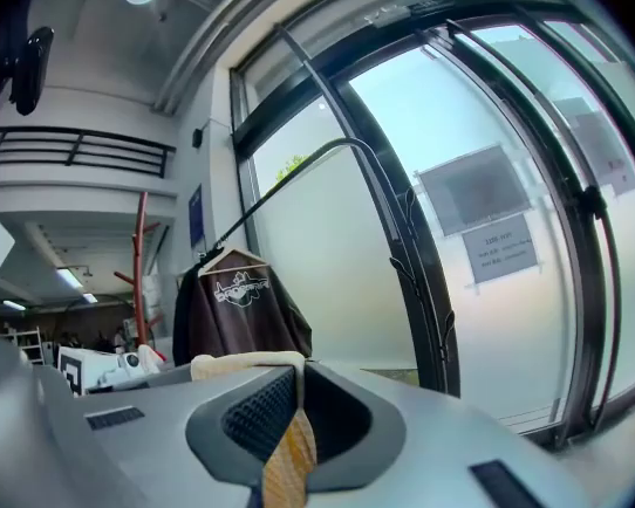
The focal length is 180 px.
Q: What's the spatial distance between the surface at [293, 159] and the surface at [170, 350] (cm)?
A: About 206.1 cm apart.
Q: Identify whichever of the surface at [252, 198] and the surface at [410, 226] lies farther from the camera.
A: The surface at [252, 198] is deeper.
Q: Say the depth of the surface at [313, 330]. Give it in cm.
A: I'd say 102.3 cm.
Q: How far into the scene is the surface at [225, 162], counting from the camera (cm)?
A: Estimated at 132.4 cm.
Q: Which is nearer to us in this shot, the surface at [367, 354] or the surface at [293, 159]?
A: The surface at [367, 354] is the nearer one.
Q: Find the depth of the surface at [170, 350]. Give it in cm.
A: About 124.3 cm.
Q: Roughly how far is the surface at [410, 226] from the surface at [252, 198] in the actual scene (cm)?
A: Roughly 133.4 cm.
